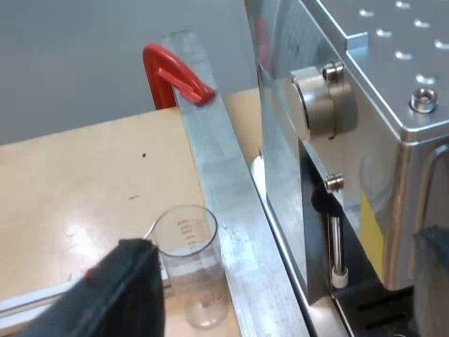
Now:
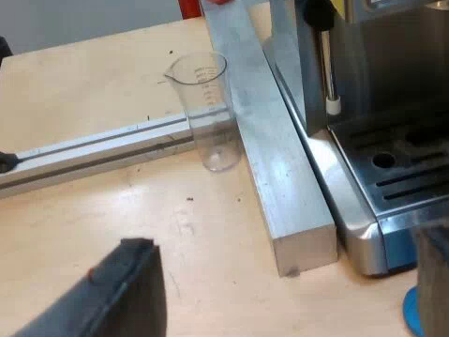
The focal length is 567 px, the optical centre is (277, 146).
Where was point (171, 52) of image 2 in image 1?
[144, 155]
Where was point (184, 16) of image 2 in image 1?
[157, 106]
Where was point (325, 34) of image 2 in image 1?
[335, 219]
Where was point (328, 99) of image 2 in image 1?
[334, 271]
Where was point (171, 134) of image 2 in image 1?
hidden
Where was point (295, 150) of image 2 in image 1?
[296, 324]
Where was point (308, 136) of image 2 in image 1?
[309, 304]
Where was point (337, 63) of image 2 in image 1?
[347, 238]
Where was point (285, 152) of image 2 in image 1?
[284, 327]
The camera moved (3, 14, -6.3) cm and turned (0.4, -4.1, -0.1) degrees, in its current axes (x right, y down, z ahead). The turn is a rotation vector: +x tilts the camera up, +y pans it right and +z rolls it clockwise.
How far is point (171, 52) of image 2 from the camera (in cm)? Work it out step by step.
Same point in image 1: (144, 155)
Lens distortion: small
Corrected for the turn = (144, 155) rotated by (-0.4, 4.1, 0.1) degrees = (186, 159)
Shift in y = 159 - 52 = 107 px
Pixels from centre = 159 - 146 = 13 px
Depth = (focal length * move down - pixels from centre * move ahead) / shift = (567 * 14 - 13 * (-6.3)) / 107 = (7938 - (-81.9)) / 107 = 8019.9 / 107 = 75.0 cm
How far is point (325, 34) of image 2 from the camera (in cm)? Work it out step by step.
Same point in image 1: (335, 219)
Lens distortion: small
Corrected for the turn = (335, 219) rotated by (-0.4, 4.1, 0.1) degrees = (376, 224)
Shift in y = 224 - 34 = 190 px
Pixels from centre = 224 - 146 = 78 px
Depth = (focal length * move down - pixels from centre * move ahead) / shift = (567 * 14 - 78 * (-6.3)) / 190 = (7938 - (-491.4)) / 190 = 8429.4 / 190 = 44.4 cm
